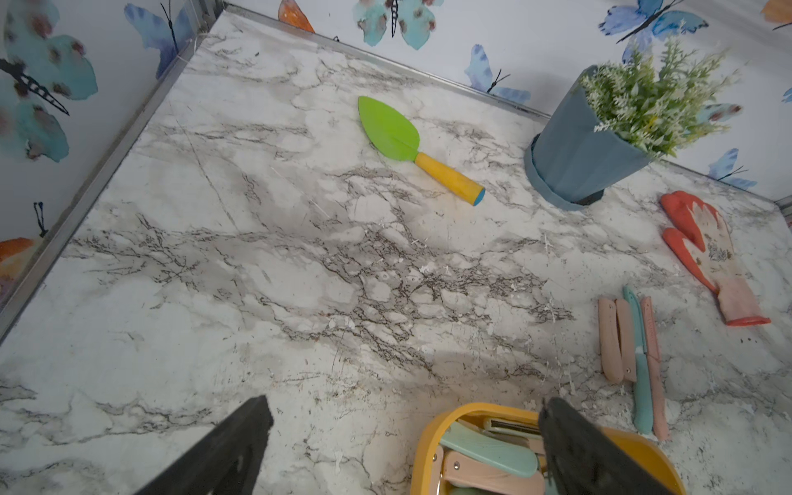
<question>Compute the distance from the fingertips to the teal handle at 644,416. In inches, please.</question>
<answer>15.3</answer>
